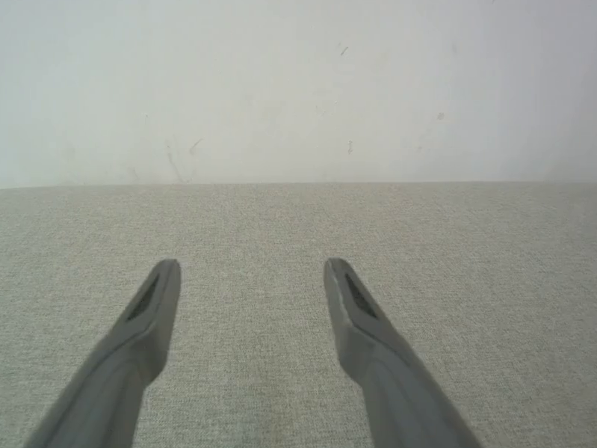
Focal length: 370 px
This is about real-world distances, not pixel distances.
distance from the spot at [164, 40] to the spot at [42, 51] is roughly 15.5cm
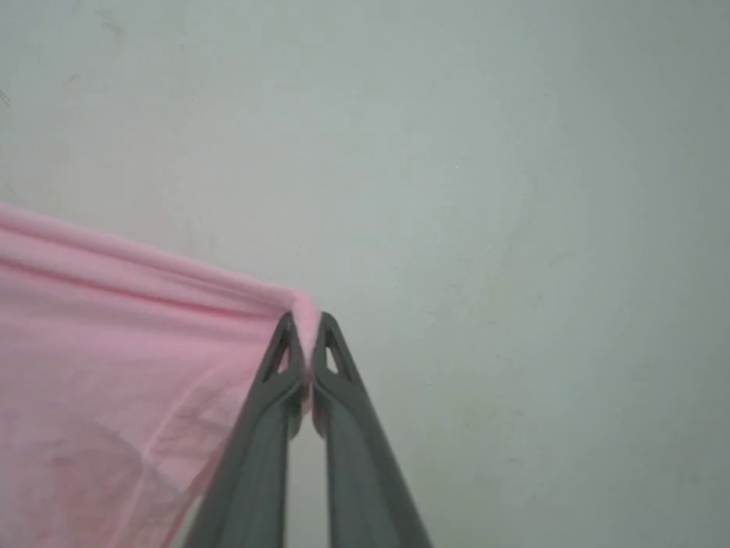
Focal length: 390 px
distance from the spot at [378, 281] to the spot at [62, 199] is roughly 26.3cm
